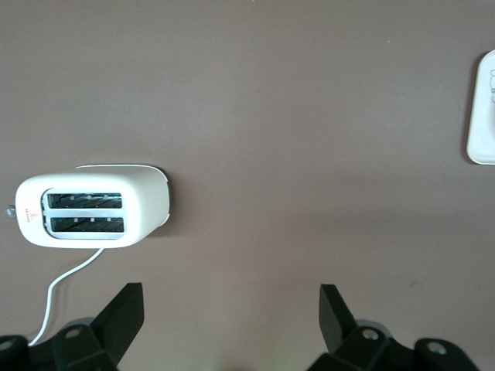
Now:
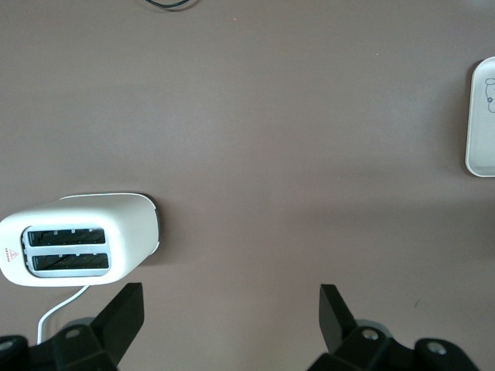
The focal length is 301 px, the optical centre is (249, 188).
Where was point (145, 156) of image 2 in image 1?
[160, 130]
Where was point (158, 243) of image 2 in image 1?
[169, 215]
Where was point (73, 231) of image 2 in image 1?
[89, 197]
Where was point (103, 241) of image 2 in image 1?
[119, 206]
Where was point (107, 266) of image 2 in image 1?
[122, 230]
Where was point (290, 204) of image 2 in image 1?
[297, 183]
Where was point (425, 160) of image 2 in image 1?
[428, 146]
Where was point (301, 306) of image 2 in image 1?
[302, 282]
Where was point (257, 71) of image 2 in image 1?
[272, 52]
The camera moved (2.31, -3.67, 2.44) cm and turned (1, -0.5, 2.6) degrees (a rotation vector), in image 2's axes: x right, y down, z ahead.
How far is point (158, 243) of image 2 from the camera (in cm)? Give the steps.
Match in image 1: (169, 215)
Lens distortion: small
Without the rotation = (169, 215) rotated by (-1, 0.5, -2.6) degrees = (173, 224)
Parallax in y = 224 - 243 = -19 px
Pixels from centre = 224 - 188 = 36 px
Depth = (focal length * move down - pixels from centre * move ahead) / parallax = (301 * (-3.67) - 36 * 2.44) / (-19) = (-1104.67 - 87.84) / (-19) = -1192.51 / (-19) = 62.8 cm
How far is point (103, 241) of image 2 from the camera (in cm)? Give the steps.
Match in image 1: (119, 206)
Lens distortion: small
Without the rotation = (119, 206) rotated by (-1, 0.5, -2.6) degrees = (123, 217)
Parallax in y = 217 - 241 = -24 px
Pixels from centre = 217 - 188 = 29 px
Depth = (focal length * move down - pixels from centre * move ahead) / parallax = (301 * (-3.67) - 29 * 2.44) / (-24) = (-1104.67 - 70.76) / (-24) = -1175.43 / (-24) = 49.0 cm
